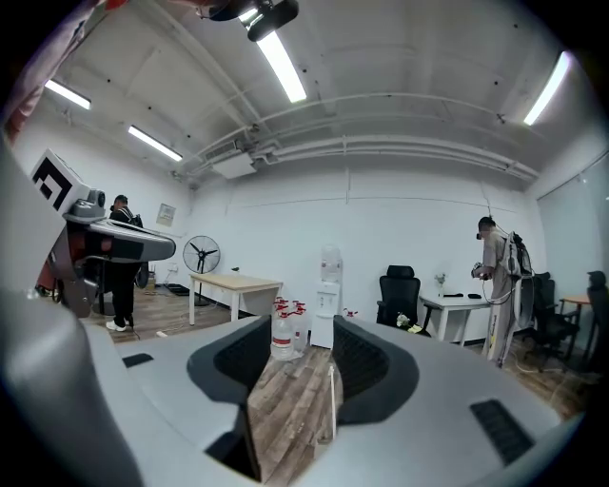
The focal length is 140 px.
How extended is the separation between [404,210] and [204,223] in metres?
4.206

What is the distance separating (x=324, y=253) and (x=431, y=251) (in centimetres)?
147.2

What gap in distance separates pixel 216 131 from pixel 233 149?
0.734 metres

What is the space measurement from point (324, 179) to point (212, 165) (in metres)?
2.273

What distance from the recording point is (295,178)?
2.489 m

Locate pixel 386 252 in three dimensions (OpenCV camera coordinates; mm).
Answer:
(1104, 79, 1784)

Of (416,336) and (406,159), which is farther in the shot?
(406,159)

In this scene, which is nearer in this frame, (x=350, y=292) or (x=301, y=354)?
(x=301, y=354)

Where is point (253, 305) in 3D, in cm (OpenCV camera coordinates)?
(-88.1, 102.0, 230.3)

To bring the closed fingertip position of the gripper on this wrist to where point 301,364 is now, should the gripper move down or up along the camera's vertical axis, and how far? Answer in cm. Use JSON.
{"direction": "down", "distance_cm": 113.5}

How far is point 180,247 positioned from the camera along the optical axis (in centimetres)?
329.3

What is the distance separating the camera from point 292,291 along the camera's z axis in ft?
6.961

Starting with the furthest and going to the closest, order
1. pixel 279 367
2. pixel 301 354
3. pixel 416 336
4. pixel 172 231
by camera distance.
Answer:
pixel 172 231 → pixel 301 354 → pixel 279 367 → pixel 416 336

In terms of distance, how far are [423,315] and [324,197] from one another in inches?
87.67

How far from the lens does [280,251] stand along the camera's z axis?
2.305 m

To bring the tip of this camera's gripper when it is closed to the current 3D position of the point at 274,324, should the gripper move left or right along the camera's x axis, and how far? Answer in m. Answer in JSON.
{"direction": "left", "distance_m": 0.304}

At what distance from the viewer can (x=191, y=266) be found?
239.8 centimetres

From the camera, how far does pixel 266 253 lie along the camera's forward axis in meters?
2.381

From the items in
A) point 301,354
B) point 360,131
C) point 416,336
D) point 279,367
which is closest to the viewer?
point 416,336

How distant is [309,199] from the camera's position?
7.556 ft

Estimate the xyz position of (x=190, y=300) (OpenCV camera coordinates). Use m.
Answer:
(-1.553, 0.729, 1.596)

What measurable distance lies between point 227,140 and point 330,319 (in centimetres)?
334.2

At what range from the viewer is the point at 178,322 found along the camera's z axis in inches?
58.17

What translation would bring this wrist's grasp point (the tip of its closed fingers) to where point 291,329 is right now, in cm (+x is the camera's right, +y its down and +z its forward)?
(-13.2, 82.8, 129.6)

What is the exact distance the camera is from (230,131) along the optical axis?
6.955ft

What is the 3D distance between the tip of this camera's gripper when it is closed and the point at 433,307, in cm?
171.1

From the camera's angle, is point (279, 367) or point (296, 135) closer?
point (279, 367)
